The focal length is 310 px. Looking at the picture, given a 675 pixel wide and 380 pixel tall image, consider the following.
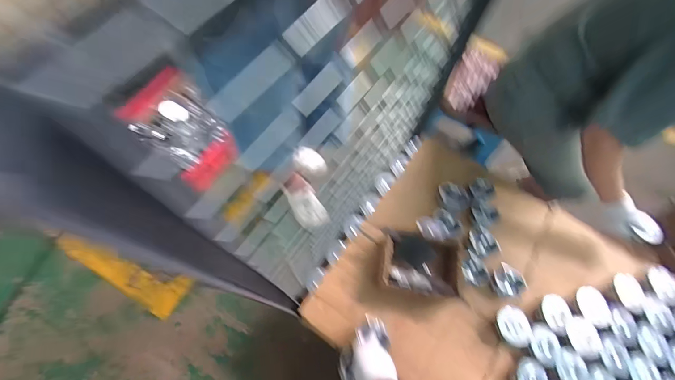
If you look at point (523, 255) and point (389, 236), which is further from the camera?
point (523, 255)

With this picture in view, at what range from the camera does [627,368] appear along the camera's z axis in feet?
2.40

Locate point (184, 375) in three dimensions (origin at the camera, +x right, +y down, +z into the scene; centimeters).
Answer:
(-51.0, 61.9, 104.2)

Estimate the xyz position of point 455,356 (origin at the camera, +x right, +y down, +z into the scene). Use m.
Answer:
(0.291, 0.409, 0.771)

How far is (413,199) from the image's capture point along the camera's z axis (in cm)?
94.2

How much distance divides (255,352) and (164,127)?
91.0 centimetres

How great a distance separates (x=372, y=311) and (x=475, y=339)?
26.4 cm

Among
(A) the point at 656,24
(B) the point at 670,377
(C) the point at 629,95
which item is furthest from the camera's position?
(B) the point at 670,377

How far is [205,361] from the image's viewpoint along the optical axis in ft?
3.49

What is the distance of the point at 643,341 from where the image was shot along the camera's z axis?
29.34 inches

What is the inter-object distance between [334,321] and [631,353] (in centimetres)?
71.2

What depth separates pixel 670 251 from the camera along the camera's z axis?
0.85 m

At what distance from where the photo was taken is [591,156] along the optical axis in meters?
0.70

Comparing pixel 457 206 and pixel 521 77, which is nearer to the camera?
pixel 521 77

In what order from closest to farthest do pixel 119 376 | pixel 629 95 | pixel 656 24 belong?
pixel 656 24 → pixel 629 95 → pixel 119 376

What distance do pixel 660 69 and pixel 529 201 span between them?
48.3 centimetres

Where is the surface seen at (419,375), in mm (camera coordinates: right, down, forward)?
(195, 442, 746)

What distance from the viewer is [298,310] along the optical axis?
820 mm

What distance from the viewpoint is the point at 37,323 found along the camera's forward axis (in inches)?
43.09

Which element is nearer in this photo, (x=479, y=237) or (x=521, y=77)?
(x=521, y=77)

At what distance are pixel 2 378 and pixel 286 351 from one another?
0.94 meters

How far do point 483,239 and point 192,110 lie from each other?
3.786 feet

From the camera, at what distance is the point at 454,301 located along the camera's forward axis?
81.6 cm
